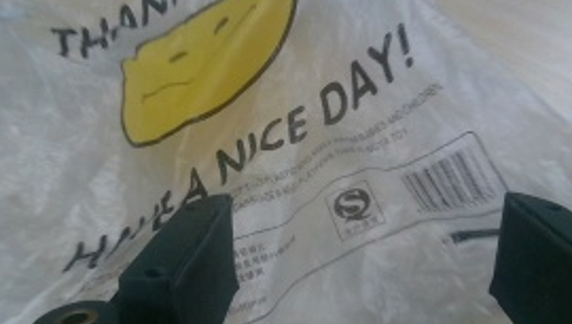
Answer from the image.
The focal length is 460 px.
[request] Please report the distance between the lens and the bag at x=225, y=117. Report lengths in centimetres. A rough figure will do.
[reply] The bag at x=225, y=117 sits about 17 cm away.
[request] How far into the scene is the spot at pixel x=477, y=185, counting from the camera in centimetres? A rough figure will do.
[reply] The camera is 13 cm from the spot at pixel x=477, y=185.
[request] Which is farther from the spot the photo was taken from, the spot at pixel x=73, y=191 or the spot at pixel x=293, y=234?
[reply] The spot at pixel x=73, y=191 is more distant.
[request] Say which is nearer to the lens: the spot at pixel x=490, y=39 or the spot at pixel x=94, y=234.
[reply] The spot at pixel x=94, y=234 is closer.
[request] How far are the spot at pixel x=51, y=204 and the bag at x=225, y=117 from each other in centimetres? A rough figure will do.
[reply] I get 7 cm.
